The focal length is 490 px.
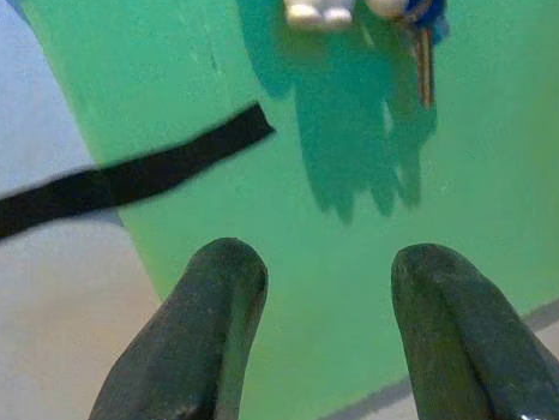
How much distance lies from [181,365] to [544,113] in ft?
0.827

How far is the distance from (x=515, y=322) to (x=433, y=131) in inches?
6.71

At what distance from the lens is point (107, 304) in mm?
205

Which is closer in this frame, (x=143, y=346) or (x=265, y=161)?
(x=143, y=346)

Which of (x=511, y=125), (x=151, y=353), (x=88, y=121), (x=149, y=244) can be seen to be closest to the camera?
(x=151, y=353)

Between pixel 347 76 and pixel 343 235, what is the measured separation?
3.07 inches

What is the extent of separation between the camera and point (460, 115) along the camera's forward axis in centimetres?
22.8

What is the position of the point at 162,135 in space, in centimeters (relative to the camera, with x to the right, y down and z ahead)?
(-4.2, -2.7, 17.8)

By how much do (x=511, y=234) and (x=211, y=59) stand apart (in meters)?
0.213

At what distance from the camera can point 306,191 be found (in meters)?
0.214

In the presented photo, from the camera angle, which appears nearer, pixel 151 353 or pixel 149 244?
pixel 151 353

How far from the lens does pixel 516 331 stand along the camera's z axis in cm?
6.6

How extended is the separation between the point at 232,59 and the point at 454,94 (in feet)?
0.352

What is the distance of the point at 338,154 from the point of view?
0.211m

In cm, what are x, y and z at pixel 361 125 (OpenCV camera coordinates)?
(3.5, -3.6, 20.8)

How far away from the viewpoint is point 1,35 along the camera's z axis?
0.480 ft

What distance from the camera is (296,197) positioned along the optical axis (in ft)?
0.700

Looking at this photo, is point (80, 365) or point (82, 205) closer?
point (82, 205)

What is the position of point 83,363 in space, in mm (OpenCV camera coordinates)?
(-87, 68, 215)

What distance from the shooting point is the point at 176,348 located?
2.54 inches

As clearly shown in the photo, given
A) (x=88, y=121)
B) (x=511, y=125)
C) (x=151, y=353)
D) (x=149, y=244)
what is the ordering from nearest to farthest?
1. (x=151, y=353)
2. (x=88, y=121)
3. (x=149, y=244)
4. (x=511, y=125)

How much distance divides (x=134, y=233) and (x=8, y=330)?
6.4 cm

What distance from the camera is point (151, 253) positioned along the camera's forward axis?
0.200 metres
